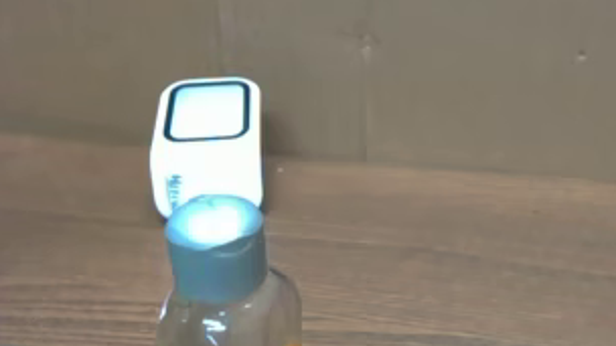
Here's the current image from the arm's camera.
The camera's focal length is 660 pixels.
Operator: Where along the depth axis is pixel (266, 75), counting from the camera (centimetres)? No need to be exact. Spell it out.
Robot: sixty-six centimetres
Operator: Let me check the distance from pixel (422, 340) to pixel (266, 75). (Unit: centimetres) No need to be exact. Spell it out.
Robot: thirty-five centimetres
Operator: What's the z-distance of pixel (333, 49) from the camera (centimetres)? No need to be exact. Spell it out.
Robot: sixty-two centimetres
